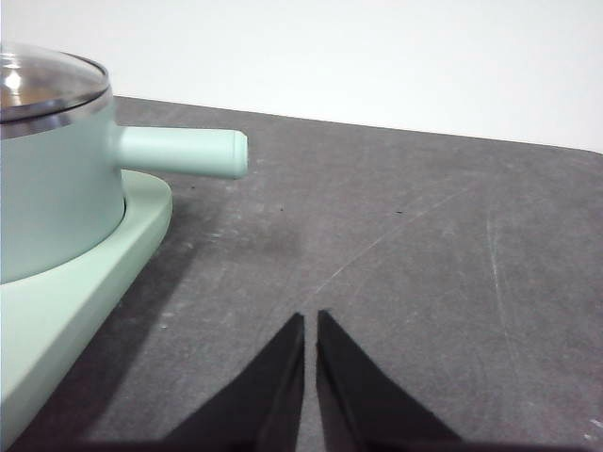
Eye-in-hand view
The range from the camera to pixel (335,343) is 0.100 m.
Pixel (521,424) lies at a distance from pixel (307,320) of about 0.145 m.
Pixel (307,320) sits 0.306 m from the camera.
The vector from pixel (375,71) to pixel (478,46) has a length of 0.151 m.
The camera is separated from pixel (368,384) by 0.082 m.
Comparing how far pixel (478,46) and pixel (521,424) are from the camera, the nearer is pixel (521,424).
